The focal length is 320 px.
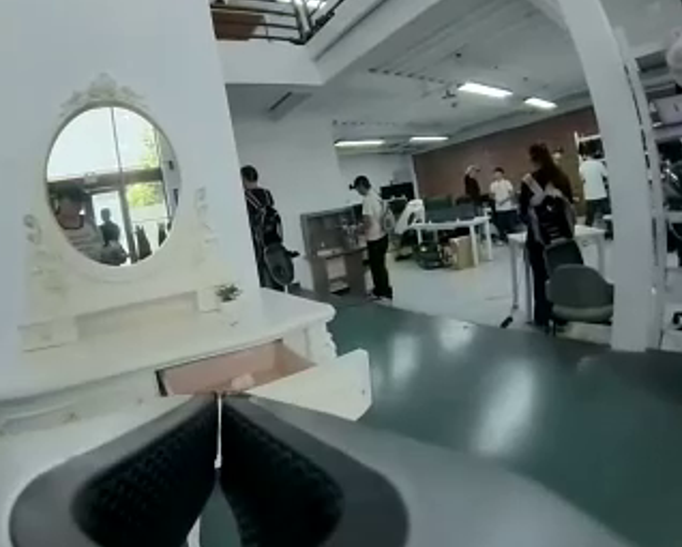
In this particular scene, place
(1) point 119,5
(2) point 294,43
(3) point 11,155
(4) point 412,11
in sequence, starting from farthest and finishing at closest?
(2) point 294,43
(4) point 412,11
(1) point 119,5
(3) point 11,155

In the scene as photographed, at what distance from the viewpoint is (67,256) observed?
0.73 m

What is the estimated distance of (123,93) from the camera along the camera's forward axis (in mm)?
778

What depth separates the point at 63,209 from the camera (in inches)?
28.14

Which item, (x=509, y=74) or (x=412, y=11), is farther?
(x=509, y=74)

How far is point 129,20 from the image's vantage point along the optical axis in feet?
2.50

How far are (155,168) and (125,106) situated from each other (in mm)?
243

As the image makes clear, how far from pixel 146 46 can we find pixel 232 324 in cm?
101.6

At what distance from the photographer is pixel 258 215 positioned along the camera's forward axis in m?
3.24

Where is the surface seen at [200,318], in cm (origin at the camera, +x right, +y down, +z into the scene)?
(-39.9, 14.1, 88.0)

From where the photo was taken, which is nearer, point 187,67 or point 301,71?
point 187,67

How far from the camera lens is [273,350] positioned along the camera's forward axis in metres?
0.84

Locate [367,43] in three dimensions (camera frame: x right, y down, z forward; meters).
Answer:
(0.365, -1.996, 2.548)

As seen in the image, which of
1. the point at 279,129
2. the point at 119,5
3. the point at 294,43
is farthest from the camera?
the point at 279,129

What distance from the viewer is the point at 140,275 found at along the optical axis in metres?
0.89

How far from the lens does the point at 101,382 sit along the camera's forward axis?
535 millimetres

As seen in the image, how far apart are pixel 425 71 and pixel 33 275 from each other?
458.0 cm

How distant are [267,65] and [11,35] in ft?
8.41

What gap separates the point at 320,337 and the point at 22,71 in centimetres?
122.7

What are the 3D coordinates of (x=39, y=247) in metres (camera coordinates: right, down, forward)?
(-0.874, -0.052, 0.674)

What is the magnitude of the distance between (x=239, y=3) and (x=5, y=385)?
401.2cm

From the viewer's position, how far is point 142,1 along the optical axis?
789mm
